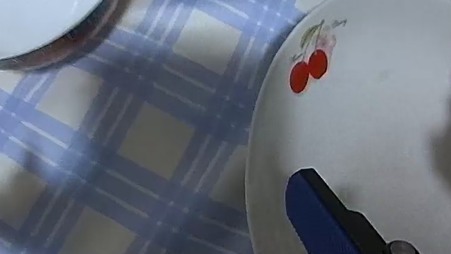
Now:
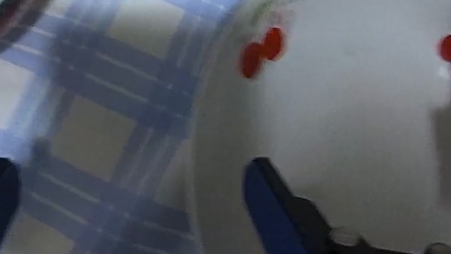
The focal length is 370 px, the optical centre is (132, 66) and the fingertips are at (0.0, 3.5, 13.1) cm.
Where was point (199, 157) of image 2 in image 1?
[252, 164]
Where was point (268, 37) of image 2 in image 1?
[313, 58]
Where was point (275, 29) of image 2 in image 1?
[320, 51]
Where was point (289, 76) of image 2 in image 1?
[330, 94]
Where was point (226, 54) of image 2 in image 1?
[277, 72]
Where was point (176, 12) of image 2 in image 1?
[234, 33]
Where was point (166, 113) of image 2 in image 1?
[222, 122]
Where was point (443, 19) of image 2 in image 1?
out of view
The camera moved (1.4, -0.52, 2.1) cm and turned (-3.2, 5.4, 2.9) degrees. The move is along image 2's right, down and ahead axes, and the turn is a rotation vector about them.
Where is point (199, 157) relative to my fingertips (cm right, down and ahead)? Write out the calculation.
Match in image 1: (252, 164)
Lens distortion: too large to triangulate
Estimated depth ≈ 13.0 cm
Right of the camera = (x - centre x) * depth / focal length = (199 - 132) * 13.0 / 370 = 2.4 cm
Down from the camera = (y - centre y) * depth / focal length = (157 - 66) * 13.0 / 370 = 3.2 cm
Offset = (right, down, depth) - fingertips = (2.4, 3.2, 13.0) - (0.0, 3.5, 13.1) = (2.4, -0.3, -0.1) cm
Is that point where the fingertips would close? maybe
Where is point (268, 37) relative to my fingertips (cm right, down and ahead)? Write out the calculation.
Match in image 1: (313, 58)
Lens distortion: too large to triangulate
Estimated depth ≈ 15.5 cm
Right of the camera ≈ 6.0 cm
Down from the camera ≈ -1.3 cm
Offset = (right, down, depth) - fingertips = (6.0, -1.3, 15.5) - (0.0, 3.5, 13.1) = (6.0, -4.8, 2.4) cm
Is that point where the fingertips would close? no
